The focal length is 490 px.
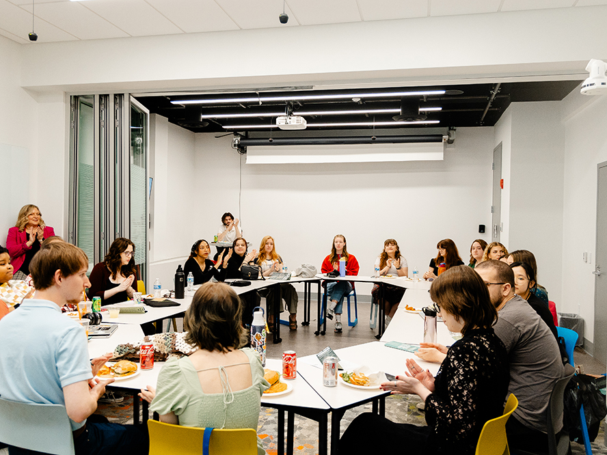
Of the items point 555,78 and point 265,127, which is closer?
point 555,78

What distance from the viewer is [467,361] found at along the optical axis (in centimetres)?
186

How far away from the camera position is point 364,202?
9740mm

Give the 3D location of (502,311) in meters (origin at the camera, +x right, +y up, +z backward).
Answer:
(1.03, -0.44, -2.59)

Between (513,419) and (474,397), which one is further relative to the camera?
(513,419)

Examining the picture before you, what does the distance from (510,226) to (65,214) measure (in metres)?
6.05

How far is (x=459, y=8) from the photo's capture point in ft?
15.4

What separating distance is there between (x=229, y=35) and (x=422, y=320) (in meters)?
3.58

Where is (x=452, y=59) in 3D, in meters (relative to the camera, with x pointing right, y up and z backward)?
(1.46, 1.66, -4.88)

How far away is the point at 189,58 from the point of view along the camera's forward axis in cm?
538

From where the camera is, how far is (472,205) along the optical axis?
9370mm

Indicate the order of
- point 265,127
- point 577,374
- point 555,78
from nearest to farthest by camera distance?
point 577,374
point 555,78
point 265,127

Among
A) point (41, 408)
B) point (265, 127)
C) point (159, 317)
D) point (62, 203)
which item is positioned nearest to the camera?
point (41, 408)

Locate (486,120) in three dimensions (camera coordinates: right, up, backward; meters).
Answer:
(3.24, 1.90, -8.83)

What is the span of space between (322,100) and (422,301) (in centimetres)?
388

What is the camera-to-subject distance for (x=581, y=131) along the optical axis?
249 inches

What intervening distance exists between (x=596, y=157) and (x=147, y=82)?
17.3ft

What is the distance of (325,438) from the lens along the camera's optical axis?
6.95ft

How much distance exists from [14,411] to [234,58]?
433 cm

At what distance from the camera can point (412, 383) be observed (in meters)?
2.17

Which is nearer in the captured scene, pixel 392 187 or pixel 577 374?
pixel 577 374

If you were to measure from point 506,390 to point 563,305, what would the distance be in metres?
5.76

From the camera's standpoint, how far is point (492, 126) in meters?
9.22
